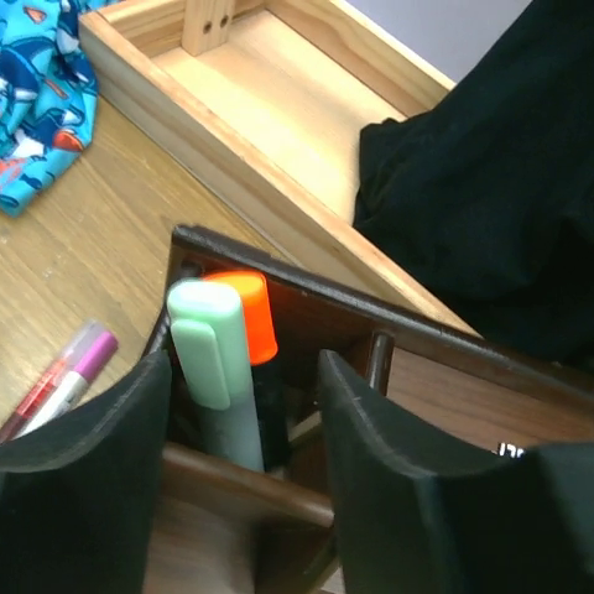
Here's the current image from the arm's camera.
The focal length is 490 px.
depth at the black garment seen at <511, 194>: 30.1 centimetres
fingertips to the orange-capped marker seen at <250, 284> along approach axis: 2.8 centimetres
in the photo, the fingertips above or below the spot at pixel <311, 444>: above
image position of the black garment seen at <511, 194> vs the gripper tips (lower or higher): higher
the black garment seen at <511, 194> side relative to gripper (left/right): right
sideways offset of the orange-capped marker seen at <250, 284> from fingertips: 0.2 centimetres right
